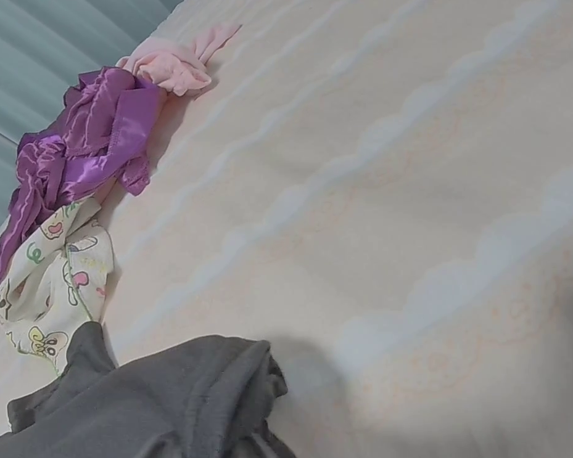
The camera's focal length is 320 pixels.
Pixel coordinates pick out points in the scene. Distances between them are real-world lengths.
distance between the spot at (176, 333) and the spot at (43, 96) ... 1628 millimeters
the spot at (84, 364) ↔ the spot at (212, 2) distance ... 674 millimeters
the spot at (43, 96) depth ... 1177 millimeters
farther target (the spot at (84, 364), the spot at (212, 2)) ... The spot at (212, 2)
